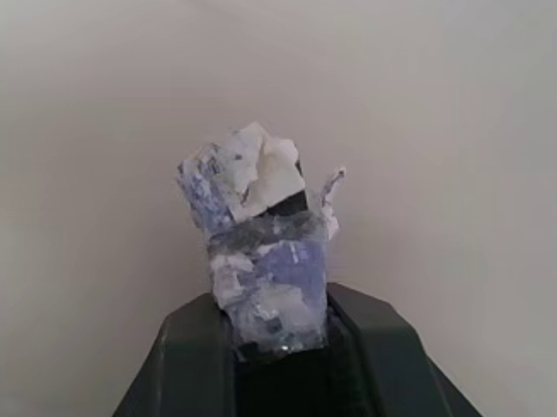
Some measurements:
**How far from the camera would you say the spot at pixel column 382, row 375 is? Answer in centimetres. Roughly is fine. Number only.**
7

**What's the camera depth reading for the spot at pixel column 145, row 380? Answer in centimetres. Roughly is fine. Number only.**
7

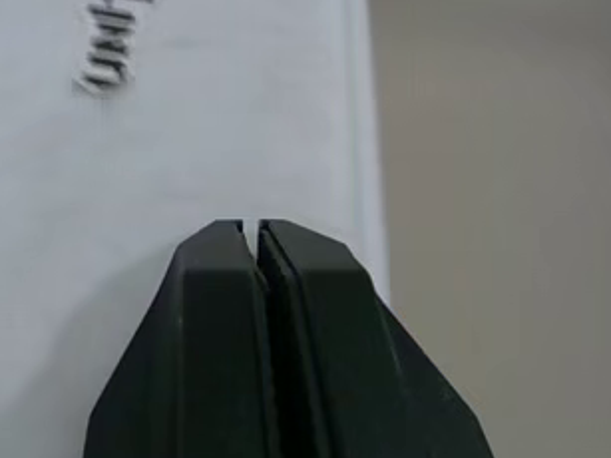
**How far from the camera would you say the spot at pixel column 321, row 166 is? Answer in centimetres. Roughly is fine. Number only.**
11

**What's the camera depth reading for the spot at pixel column 371, row 327? Answer in centimetres. Roughly is fine. Number only.**
7

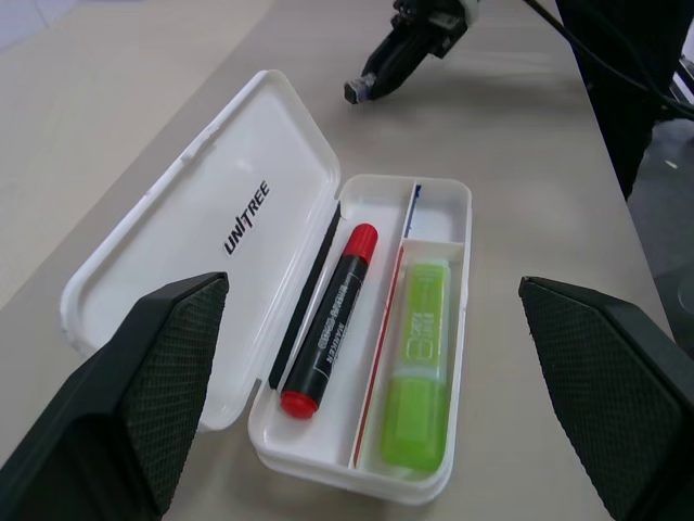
**How far from the camera would you say the spot at pixel column 357, row 226 is? Answer in centimetres. Roughly is fine. Number only.**
28

**What's the camera depth reading for the spot at pixel column 645, row 323? Answer in centimetres. Roughly is fine. Number only.**
7

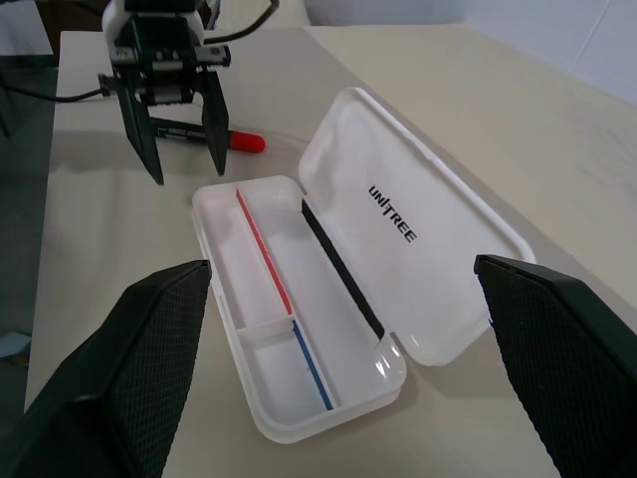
**How far from the camera would you say the spot at pixel column 396, row 343 is? Answer in centimetres. Roughly is fine. Number only.**
25

**What's the camera depth reading for the spot at pixel column 366, row 309? Answer in centimetres. Roughly is fine. Number only.**
26

